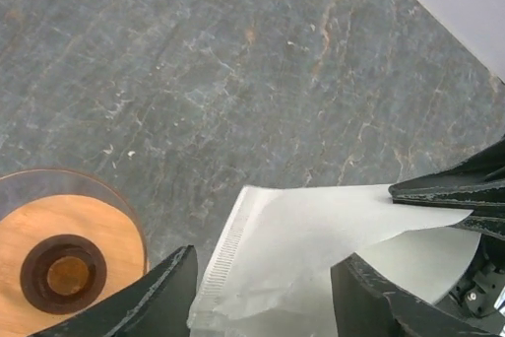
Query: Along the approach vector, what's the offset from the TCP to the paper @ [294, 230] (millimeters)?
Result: 18 mm
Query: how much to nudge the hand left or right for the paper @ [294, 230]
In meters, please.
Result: Right 0.012 m
